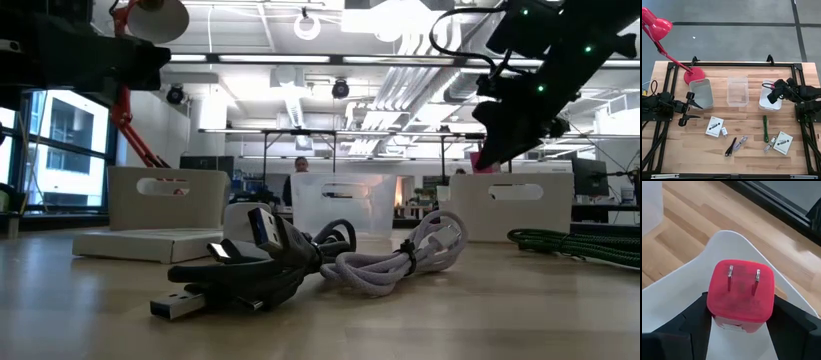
**Say how far the red-pink cube plug seen at (741, 293) is from the surface at (720, 301).**
~1.1 cm

**What's the distance to the red-pink cube plug seen at (741, 293) from the camera position?**
~7.7 cm

**Tell me how far into the scene the surface at (782, 211) sits, measured from the camera.**
~29.9 cm

**What's the distance to the surface at (719, 310) from the camera position?**
~7.5 cm

**In this photo, does the surface at (720, 301) lie less than 4 cm from the point the shot was taken from? Return a boolean.**
False

**Could you estimate how far the surface at (719, 286) is from the camera?**
~7.9 cm

